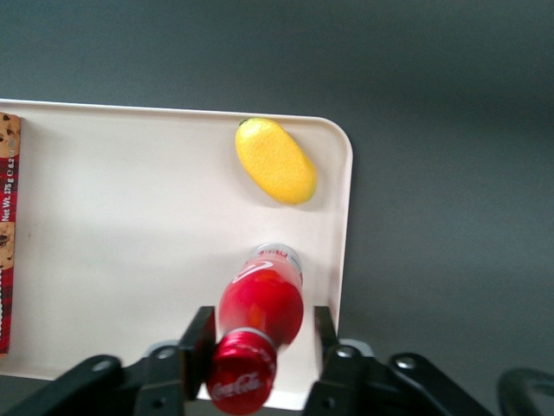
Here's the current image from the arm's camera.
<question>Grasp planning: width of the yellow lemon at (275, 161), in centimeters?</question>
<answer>4.6</answer>
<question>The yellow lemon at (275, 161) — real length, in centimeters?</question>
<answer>8.3</answer>
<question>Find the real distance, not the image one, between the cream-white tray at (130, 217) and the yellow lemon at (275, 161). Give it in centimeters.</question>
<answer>15.9</answer>
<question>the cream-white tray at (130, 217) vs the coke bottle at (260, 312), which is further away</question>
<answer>cream-white tray</answer>
